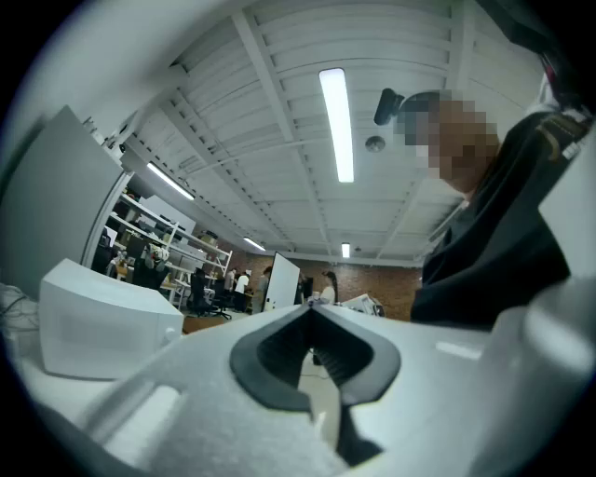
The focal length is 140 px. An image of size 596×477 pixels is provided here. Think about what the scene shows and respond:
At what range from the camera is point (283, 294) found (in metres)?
2.191

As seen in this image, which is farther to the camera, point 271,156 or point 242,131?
point 271,156

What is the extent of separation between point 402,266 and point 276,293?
4.363 metres

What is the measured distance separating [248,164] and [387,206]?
2.528 metres

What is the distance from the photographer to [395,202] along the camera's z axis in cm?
220.3

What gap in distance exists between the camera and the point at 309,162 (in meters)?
1.856

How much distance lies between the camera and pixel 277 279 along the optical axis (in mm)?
2009

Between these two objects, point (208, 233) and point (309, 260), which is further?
point (309, 260)

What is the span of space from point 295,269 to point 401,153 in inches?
99.94

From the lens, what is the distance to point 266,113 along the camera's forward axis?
4.143 ft

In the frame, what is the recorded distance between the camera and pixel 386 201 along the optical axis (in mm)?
2231

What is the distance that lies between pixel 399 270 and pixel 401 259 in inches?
15.41

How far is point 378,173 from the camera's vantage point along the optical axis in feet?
5.813

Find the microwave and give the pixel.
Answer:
(102, 322)

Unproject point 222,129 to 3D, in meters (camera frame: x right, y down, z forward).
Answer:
(-1.083, -1.428, 1.469)

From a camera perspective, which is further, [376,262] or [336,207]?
[376,262]

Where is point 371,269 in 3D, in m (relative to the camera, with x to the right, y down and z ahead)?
(2.299, 1.129, 4.423)

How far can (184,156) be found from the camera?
1.892 meters
